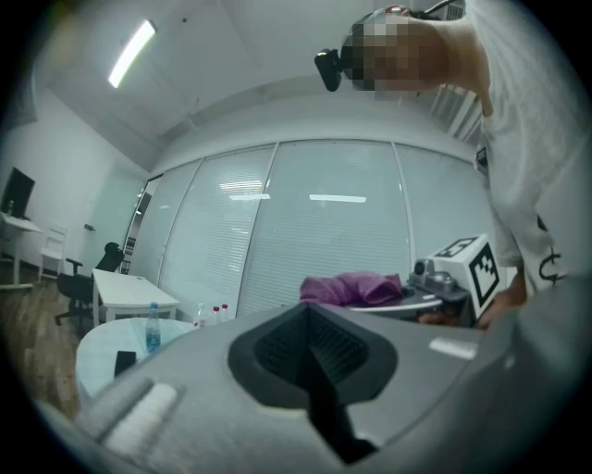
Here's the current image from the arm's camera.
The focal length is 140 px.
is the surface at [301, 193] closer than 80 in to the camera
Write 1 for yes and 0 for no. 1
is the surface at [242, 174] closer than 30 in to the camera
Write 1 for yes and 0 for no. 0
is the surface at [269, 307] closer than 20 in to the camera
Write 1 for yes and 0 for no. 0
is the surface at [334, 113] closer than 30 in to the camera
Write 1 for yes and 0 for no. 0
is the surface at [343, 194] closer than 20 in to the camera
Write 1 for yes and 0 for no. 0
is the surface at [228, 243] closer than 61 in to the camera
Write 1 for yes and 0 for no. 1
